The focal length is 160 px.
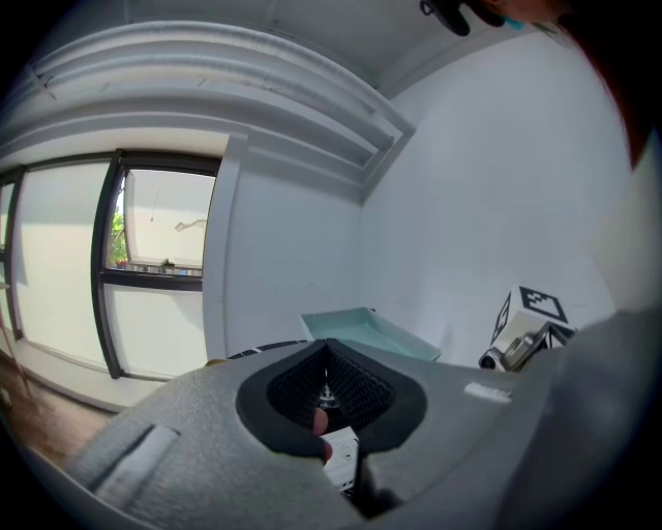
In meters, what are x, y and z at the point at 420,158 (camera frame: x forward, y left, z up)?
(0.781, -0.558, 0.646)

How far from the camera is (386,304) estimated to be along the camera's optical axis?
37.98 inches

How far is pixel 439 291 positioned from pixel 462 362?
0.37 meters

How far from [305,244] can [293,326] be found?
540 millimetres

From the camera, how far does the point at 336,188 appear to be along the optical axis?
1.10 meters

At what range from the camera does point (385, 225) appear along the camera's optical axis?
101.6cm

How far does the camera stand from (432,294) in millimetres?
717

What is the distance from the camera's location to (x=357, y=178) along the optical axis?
119.7 centimetres

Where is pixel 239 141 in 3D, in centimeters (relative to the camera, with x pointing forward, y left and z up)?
(70.5, 53.3, 71.9)

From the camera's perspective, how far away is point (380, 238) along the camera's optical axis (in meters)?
1.05

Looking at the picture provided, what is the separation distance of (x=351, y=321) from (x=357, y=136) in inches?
48.35

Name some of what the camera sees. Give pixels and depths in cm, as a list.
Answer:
- pan (367,330): 31.2 cm

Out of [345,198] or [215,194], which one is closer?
[215,194]

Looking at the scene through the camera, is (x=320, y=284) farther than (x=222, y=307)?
Yes

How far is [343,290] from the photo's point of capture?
1157mm

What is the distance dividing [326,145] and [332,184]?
13.00 inches

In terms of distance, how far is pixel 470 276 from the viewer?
568 mm

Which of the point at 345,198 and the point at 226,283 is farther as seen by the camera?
the point at 345,198
